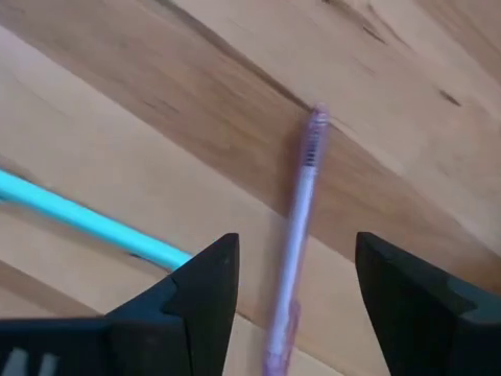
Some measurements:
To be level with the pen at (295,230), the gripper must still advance 1.5 inches.
